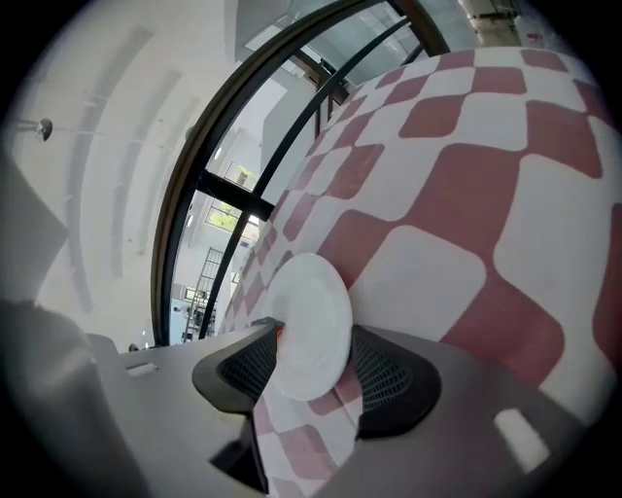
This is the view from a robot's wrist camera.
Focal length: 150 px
- point x=305, y=338 distance from lens: 115 mm
- depth at the plate: 116 mm
